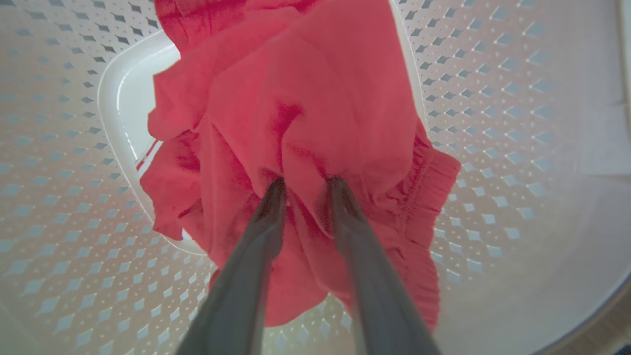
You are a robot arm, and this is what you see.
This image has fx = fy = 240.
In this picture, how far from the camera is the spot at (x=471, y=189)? I'd estimate 16.6 cm.
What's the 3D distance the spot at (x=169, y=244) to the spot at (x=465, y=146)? It's about 24.6 cm.
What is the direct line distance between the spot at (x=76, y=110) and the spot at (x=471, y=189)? Around 27.5 cm, point to point.
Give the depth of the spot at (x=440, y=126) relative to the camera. I'd estimate 19.8 cm.
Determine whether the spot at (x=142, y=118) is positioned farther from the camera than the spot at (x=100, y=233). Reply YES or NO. YES.
